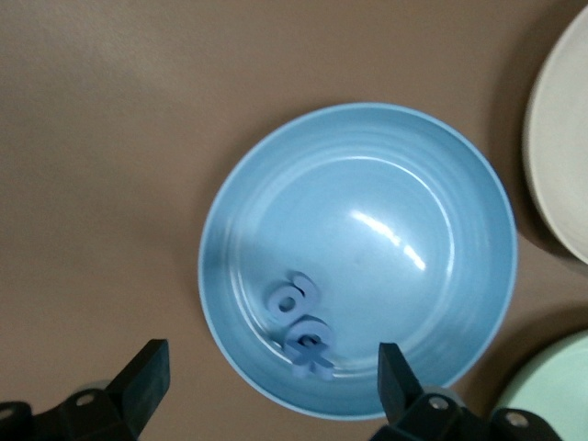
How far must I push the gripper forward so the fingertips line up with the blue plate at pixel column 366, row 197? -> 76 millimeters
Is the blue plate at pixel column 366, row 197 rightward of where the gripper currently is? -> yes
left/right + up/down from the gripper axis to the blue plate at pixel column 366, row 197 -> right: 56 millimeters, up: 73 millimeters
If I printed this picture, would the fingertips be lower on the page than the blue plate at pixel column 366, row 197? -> yes
